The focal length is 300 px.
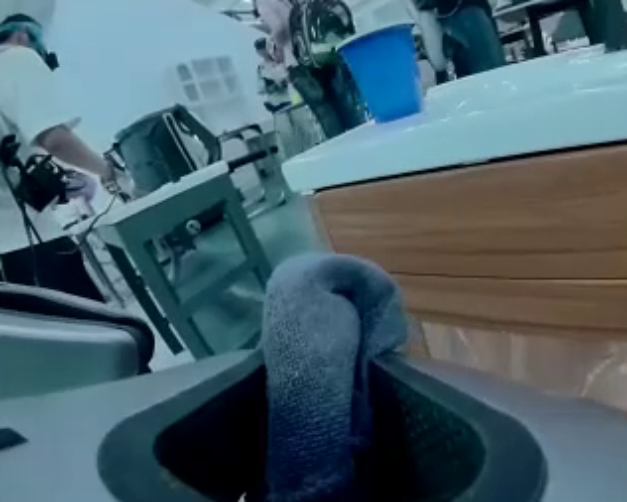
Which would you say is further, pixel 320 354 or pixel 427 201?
pixel 427 201

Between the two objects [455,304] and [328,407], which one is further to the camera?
[455,304]

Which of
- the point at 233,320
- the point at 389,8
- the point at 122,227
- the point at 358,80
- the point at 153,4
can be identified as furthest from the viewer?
the point at 389,8

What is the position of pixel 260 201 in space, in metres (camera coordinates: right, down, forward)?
(-0.455, -0.421, 2.533)

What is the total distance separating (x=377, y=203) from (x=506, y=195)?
0.080 metres

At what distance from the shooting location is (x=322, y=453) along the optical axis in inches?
3.45

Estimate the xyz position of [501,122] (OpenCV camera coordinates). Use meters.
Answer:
(0.090, -0.060, 0.121)

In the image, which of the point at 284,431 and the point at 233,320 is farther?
the point at 233,320

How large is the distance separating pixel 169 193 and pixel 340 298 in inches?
34.06

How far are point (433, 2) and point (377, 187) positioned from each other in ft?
6.606

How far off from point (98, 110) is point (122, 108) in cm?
26.4

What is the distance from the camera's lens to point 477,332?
0.679ft

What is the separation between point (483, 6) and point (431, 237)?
6.574 feet

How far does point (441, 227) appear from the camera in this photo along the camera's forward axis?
17.2 cm

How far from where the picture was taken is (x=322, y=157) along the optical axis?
0.659 feet

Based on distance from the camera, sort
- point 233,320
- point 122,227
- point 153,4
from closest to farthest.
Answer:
point 122,227 → point 233,320 → point 153,4

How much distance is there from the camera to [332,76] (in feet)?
5.130

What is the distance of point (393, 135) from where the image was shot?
6.34 inches

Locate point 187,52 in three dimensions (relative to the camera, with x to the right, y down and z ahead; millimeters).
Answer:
(-1672, -2526, 3217)

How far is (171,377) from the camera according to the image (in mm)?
77

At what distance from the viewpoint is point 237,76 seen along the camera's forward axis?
3.686 metres

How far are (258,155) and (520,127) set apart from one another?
87.60 inches

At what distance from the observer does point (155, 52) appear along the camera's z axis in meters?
2.953
